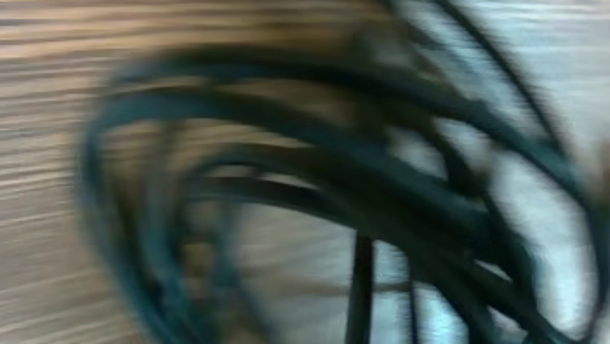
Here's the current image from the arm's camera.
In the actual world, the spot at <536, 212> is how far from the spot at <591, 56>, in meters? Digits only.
0.058

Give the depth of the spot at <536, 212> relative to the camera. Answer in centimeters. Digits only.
19.8

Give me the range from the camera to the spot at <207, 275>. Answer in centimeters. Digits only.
14.5

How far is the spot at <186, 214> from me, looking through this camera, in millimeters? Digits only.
138

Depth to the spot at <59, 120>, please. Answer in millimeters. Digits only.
123

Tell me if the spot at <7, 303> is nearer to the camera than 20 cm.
Yes

